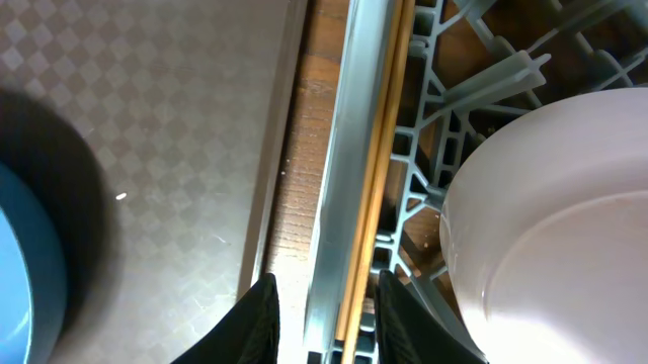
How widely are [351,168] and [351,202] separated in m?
0.01

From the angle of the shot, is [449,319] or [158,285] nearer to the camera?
[449,319]

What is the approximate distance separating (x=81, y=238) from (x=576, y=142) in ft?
0.88

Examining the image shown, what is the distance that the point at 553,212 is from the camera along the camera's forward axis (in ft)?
0.30

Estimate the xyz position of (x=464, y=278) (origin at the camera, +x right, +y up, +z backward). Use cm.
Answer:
(5.0, -3.4, -11.3)

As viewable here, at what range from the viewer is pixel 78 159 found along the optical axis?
8.38 inches

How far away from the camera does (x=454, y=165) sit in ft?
0.60

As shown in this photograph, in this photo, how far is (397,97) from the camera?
17.5cm

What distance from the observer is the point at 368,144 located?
10.6 cm

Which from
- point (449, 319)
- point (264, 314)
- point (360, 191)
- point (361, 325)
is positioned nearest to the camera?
point (264, 314)

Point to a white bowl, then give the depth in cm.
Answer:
(548, 233), 9.0 cm

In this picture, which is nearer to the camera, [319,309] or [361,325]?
[319,309]

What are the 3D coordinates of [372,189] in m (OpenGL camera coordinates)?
(0.028, -0.005, -0.182)

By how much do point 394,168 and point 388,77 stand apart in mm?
53

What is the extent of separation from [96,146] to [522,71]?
0.24 metres

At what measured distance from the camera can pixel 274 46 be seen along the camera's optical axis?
20.1 cm

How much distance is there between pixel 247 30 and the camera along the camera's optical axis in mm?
201

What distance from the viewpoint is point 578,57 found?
0.592 feet
